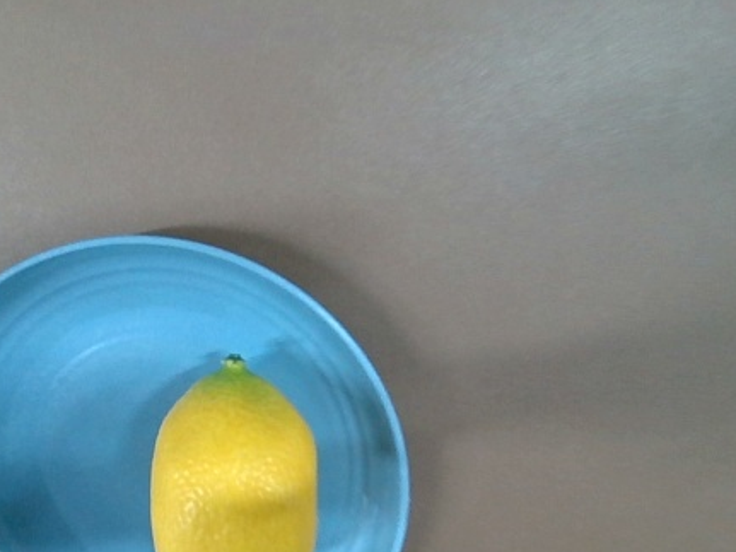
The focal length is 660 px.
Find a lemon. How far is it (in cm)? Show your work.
Pixel: (234, 458)
Opposite edges: (152, 483), (315, 483)
Size in the image = 315 − 152 = 163 px
Physical size ≈ 5.5 cm
Distance = focal length × physical size / size in the image = 660 × 5.5 / 163 = 22.3 cm
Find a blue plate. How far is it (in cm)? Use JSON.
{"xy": [52, 378], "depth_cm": 26.6}
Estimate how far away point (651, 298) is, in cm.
25.0
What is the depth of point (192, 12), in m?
0.236
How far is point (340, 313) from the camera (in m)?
0.260
